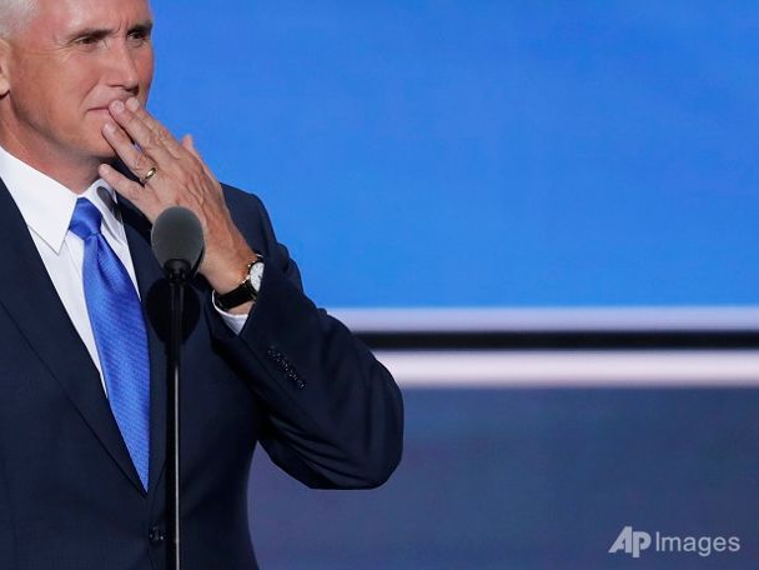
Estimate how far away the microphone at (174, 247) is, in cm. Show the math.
Opposite edges: (178, 206), (178, 279)
Real size across the view ≈ 6.4 cm
Size in the image = 279 − 206 = 73 px
Focal length ≈ 13380 px
Depth = focal length × real size ÷ size in the image = 13380 × 6.4 ÷ 73 = 1173.0 cm
